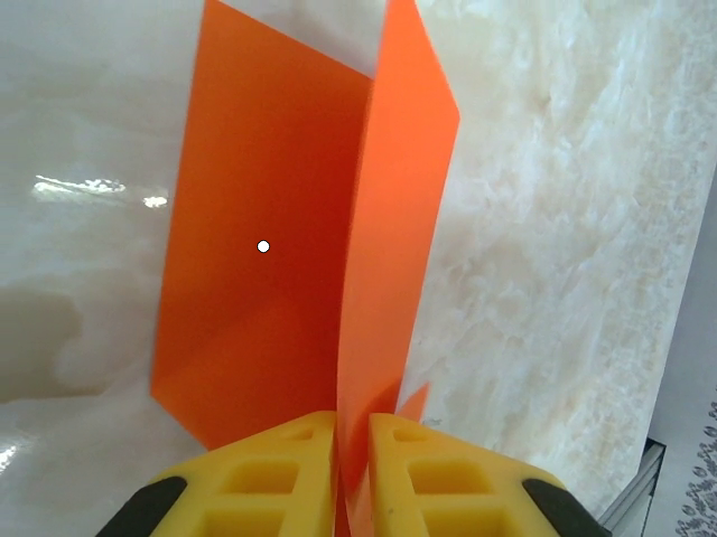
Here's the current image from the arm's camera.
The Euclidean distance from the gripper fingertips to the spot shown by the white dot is 0.053 m.
